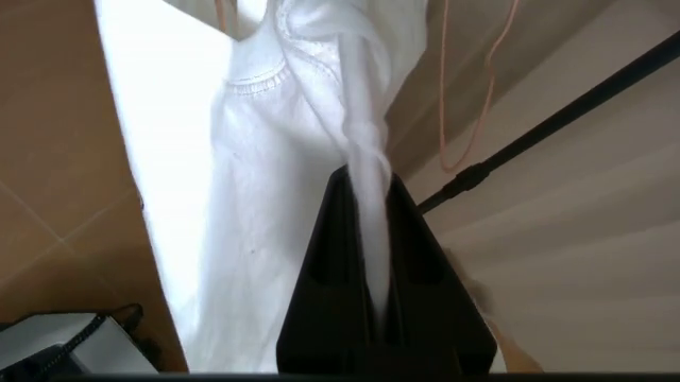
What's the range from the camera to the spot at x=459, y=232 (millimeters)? about 1110 mm
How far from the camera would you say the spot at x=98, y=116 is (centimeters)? about 115.6 cm
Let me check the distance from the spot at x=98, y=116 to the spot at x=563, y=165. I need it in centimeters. about 139.9 cm
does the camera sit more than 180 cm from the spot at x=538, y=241 no
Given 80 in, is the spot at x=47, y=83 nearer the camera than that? yes
